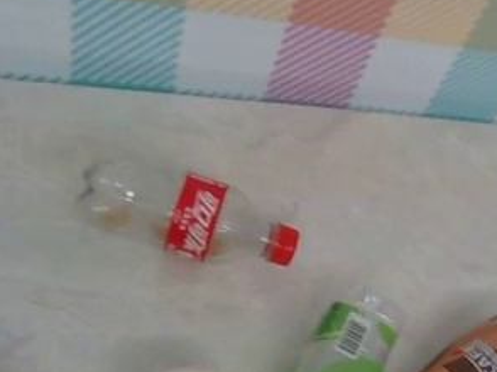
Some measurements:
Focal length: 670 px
* **red-label bottle pixel:** [198, 217]
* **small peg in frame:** No.
